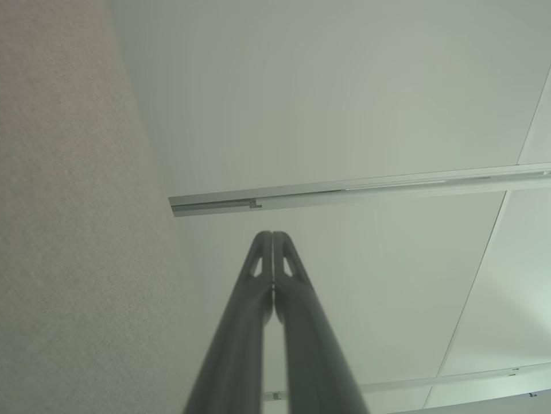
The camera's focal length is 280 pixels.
[request] please estimate depth for the surface at <460, 284>
[a] 0.71 m [b] 1.03 m
[reply] b
[request] What distance is the surface at <365, 374> from the camera at?
[a] 1.25 m [b] 2.68 m
[reply] a
[request] Which is closer to where the photo was taken from, the surface at <495, 229> or the surface at <200, 75>?
[a] the surface at <200, 75> [b] the surface at <495, 229>
[reply] a
[request] Calculate the distance from the surface at <365, 374> to the surface at <205, 46>.
[a] 1.41 m [b] 0.79 m [c] 0.44 m [d] 2.51 m
[reply] a
[request] Is the surface at <205, 46> set back farther from the camera than the surface at <332, 140>?
[a] No [b] Yes
[reply] a
